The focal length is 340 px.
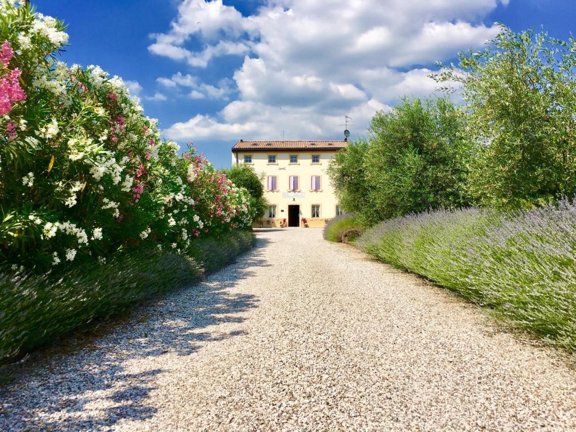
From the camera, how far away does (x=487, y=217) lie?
5.92 meters

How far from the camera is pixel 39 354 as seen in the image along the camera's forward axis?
338 cm

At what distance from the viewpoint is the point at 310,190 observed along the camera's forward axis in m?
33.6

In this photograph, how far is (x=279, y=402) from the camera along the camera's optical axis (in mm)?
2564

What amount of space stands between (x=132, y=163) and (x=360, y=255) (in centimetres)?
773

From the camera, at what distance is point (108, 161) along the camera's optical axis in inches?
165

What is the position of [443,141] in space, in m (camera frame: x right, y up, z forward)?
(4.30, 2.07, 9.49)

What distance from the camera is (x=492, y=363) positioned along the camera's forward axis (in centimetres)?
322

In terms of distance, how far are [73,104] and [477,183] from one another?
6410 millimetres

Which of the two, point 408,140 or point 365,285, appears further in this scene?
point 408,140

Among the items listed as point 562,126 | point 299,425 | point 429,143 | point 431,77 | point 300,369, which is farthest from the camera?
point 429,143

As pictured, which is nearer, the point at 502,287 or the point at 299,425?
the point at 299,425

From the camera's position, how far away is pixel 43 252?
3.85 metres

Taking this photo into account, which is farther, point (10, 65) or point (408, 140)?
point (408, 140)

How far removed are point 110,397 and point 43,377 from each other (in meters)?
0.79

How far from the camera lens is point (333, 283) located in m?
6.94

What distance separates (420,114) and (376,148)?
1.52 meters

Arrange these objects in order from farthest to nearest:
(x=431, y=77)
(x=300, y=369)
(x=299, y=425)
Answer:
(x=431, y=77) → (x=300, y=369) → (x=299, y=425)

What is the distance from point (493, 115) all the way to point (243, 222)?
13621 millimetres

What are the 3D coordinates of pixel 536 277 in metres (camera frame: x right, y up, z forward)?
(2.63, -0.66, 3.62)

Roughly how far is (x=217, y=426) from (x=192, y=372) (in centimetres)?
88

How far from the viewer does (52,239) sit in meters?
4.04

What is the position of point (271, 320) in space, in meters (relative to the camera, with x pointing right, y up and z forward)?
(-0.22, -1.38, 4.52)
